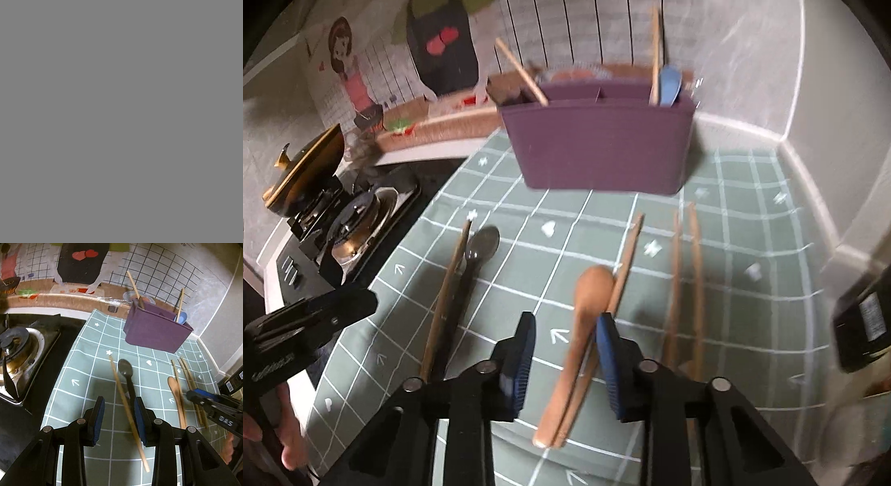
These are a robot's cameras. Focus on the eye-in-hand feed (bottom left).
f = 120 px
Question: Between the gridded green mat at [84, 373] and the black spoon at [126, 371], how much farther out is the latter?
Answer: about 3.5 cm

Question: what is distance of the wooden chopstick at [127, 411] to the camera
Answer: about 18.2 cm

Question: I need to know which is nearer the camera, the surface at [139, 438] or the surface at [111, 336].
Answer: the surface at [139, 438]

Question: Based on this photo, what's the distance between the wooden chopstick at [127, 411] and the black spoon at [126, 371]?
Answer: about 8.4 cm

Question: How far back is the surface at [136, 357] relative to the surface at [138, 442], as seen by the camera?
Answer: about 13.0 cm

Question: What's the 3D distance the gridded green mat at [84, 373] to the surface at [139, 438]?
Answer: about 14.8 cm

